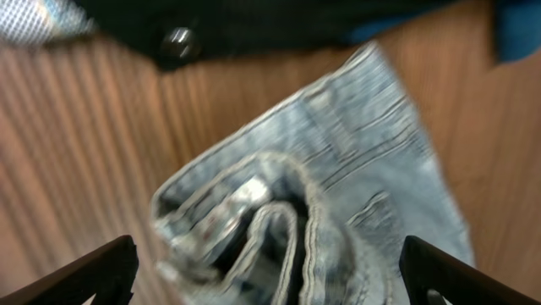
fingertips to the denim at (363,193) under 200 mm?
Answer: Yes.
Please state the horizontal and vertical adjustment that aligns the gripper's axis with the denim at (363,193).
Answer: 65 mm right and 37 mm down.
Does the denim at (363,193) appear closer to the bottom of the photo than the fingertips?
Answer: No.
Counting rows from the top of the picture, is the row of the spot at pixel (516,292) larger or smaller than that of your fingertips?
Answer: Larger.
